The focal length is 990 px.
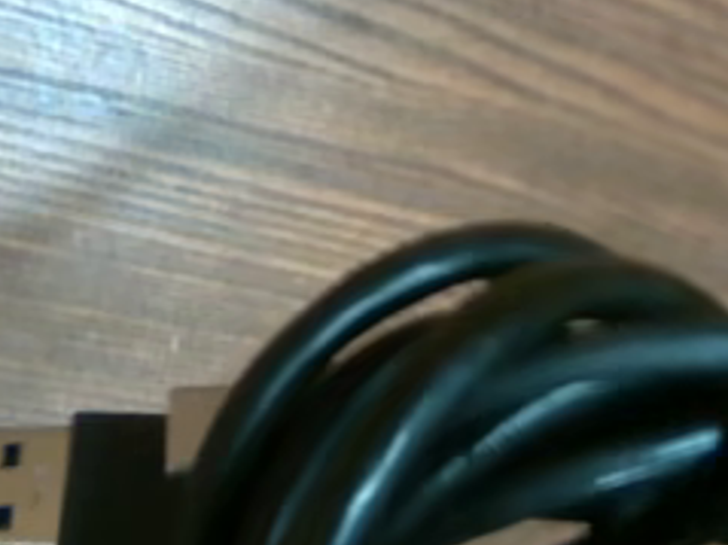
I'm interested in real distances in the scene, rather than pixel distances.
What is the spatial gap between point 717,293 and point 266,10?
0.18m

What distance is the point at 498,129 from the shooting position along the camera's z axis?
0.30 meters

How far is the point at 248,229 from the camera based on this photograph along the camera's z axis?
0.27m

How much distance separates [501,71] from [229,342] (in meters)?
0.11

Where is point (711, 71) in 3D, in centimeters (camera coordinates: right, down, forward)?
(10.5, -6.0, 32.7)

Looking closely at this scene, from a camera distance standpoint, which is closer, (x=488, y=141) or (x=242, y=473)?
(x=242, y=473)

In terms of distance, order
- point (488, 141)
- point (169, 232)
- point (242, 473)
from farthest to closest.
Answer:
point (488, 141) → point (169, 232) → point (242, 473)

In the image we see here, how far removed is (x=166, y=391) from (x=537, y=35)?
146mm

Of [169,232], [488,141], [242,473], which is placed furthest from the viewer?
[488,141]

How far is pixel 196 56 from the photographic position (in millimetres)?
254

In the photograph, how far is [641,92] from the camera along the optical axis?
31.7 cm

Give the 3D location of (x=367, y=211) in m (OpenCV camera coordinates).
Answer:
(0.000, -0.016, 0.281)

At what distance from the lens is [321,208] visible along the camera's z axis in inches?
10.82

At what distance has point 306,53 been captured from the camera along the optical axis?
0.27 m

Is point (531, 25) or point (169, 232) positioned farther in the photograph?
point (531, 25)

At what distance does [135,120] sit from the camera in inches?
9.80

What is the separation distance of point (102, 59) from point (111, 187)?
1.23 inches

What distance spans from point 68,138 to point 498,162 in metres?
0.12

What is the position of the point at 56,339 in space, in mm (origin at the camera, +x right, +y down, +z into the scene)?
(-79, 17, 247)

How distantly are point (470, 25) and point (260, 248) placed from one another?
0.09 m

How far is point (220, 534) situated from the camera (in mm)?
89

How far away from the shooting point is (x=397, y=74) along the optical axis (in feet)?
0.92
